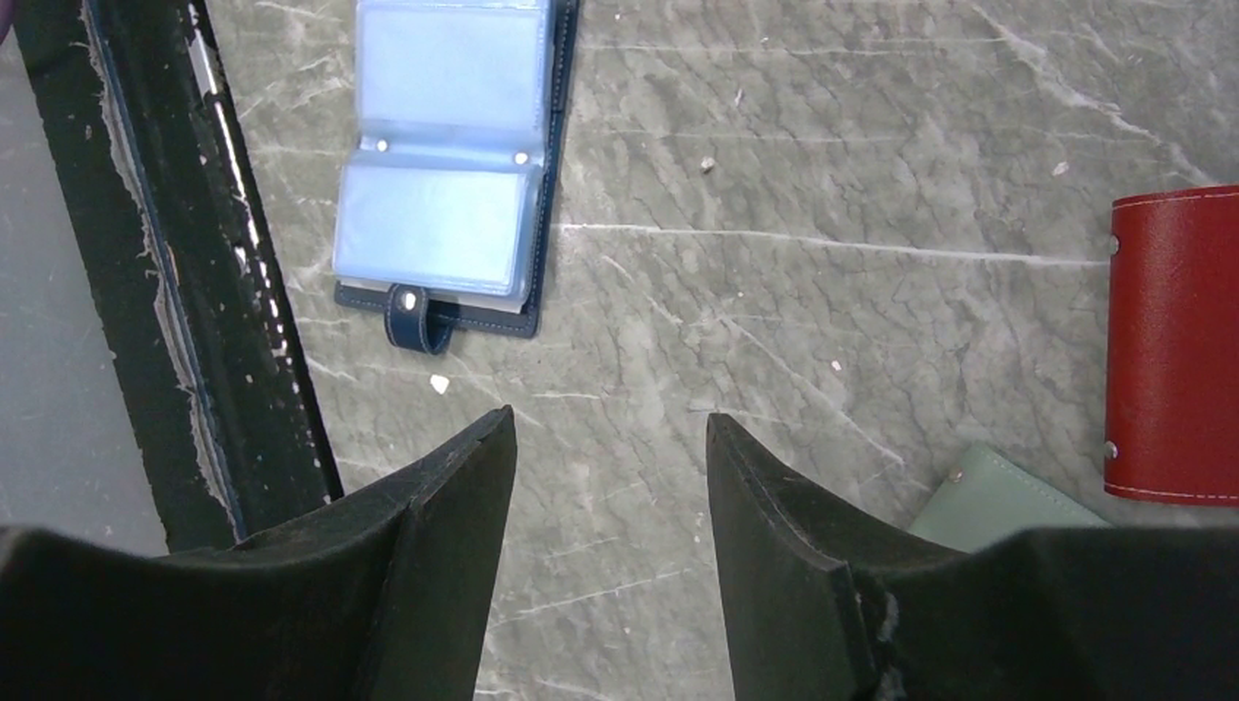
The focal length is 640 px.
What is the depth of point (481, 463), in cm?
11.5
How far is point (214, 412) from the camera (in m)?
0.342
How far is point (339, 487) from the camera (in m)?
0.331
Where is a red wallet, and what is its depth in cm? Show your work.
Position in the image: (1173, 343)
Endpoints: (1171, 192), (1171, 503)
Span in pixels = 503 − 192 = 311 px
Real span ≈ 10.3 cm
Depth = focal length × real span ÷ span in pixels = 640 × 10.3 ÷ 311 = 21.2 cm
